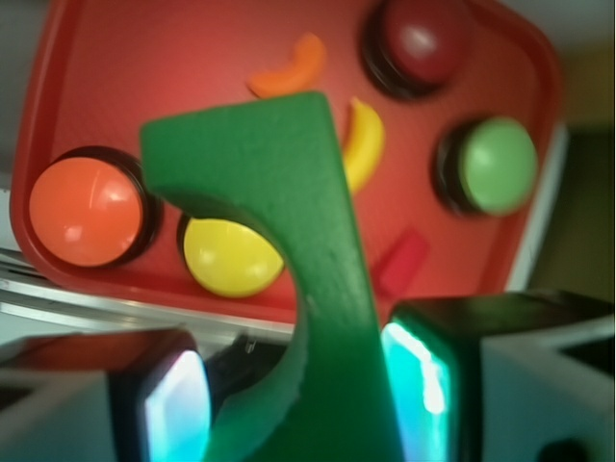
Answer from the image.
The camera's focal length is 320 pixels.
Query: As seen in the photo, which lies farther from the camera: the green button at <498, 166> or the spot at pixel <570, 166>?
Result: The spot at pixel <570, 166>.
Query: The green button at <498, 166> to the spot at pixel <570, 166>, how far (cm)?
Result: ~12.9 centimeters.
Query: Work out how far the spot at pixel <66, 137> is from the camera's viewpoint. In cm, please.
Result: ~21.6 centimeters.
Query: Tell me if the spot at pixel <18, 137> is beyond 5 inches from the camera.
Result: Yes.
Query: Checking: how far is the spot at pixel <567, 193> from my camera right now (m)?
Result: ~0.294 meters.
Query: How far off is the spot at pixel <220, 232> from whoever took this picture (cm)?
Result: ~20.8 centimeters.
